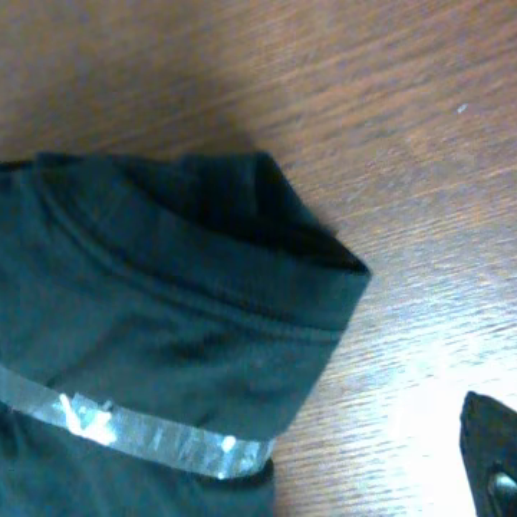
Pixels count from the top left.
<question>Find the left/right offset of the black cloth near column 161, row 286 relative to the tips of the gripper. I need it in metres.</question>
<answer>left: 0.011m</answer>
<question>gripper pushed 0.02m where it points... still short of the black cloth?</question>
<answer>yes</answer>
